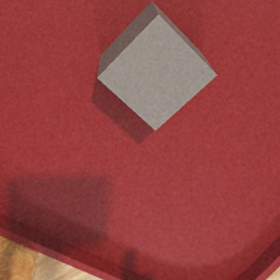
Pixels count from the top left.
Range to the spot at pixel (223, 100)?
About 24.5 centimeters.

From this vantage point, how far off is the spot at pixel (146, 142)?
Approximately 25.5 centimeters.

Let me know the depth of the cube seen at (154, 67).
Around 19.3 centimeters.

